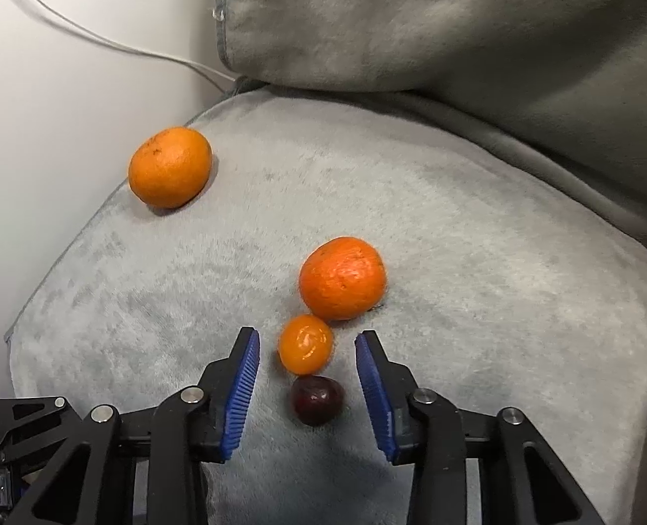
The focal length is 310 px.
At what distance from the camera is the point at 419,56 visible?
0.154 m

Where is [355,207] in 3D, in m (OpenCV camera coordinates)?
(0.020, -0.034, 0.183)

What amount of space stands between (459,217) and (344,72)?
0.144 m

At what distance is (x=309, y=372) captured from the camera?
0.131m

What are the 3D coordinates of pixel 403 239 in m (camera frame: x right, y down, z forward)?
(0.045, -0.012, 0.165)

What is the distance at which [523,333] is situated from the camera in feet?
0.407

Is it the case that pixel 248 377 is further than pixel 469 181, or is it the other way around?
pixel 469 181

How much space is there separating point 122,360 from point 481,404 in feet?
0.671

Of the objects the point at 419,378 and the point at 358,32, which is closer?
the point at 419,378

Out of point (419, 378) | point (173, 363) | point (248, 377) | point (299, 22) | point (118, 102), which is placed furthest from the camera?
point (118, 102)

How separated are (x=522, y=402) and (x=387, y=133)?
0.643 feet

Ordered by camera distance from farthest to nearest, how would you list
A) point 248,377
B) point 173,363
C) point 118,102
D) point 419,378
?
point 118,102 > point 173,363 > point 419,378 > point 248,377

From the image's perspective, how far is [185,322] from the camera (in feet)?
0.543

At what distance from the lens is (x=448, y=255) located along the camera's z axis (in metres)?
0.154

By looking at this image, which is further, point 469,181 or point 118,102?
point 118,102

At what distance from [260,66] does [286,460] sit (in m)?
0.305

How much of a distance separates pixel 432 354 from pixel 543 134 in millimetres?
159

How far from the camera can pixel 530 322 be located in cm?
12.6

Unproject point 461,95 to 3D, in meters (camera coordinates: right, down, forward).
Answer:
(0.099, -0.117, 0.177)

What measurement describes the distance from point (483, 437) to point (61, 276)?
0.336 m

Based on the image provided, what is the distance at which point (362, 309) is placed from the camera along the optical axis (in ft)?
0.435

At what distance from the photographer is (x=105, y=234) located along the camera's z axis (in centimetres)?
22.8

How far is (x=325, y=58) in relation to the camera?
0.210 metres
